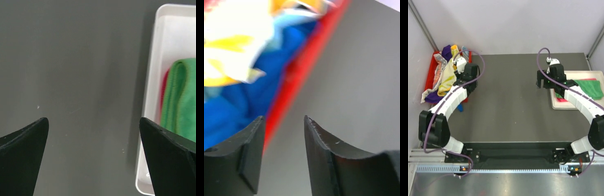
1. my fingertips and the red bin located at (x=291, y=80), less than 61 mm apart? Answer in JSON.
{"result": false}
